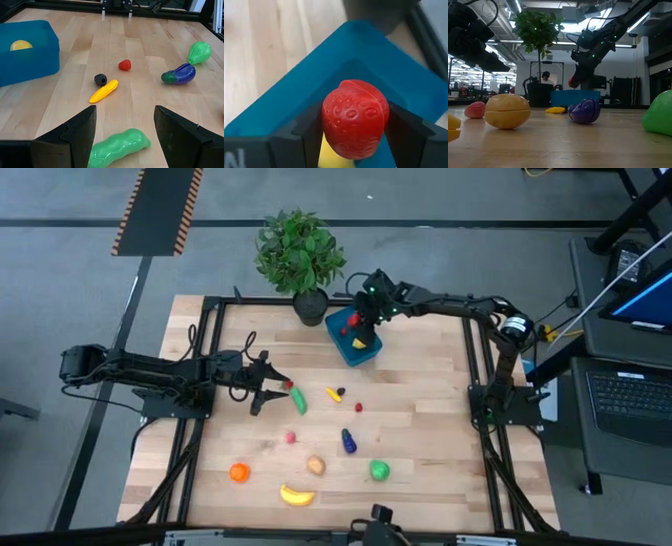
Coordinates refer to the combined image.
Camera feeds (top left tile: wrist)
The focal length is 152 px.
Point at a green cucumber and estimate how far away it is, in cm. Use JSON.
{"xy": [119, 146], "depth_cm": 17.5}
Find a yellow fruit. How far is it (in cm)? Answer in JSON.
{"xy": [21, 45], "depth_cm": 30.0}
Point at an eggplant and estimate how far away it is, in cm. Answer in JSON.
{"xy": [178, 74], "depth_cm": 28.9}
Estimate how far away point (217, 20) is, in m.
0.543
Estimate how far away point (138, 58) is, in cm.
37.2
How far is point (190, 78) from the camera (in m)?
0.294
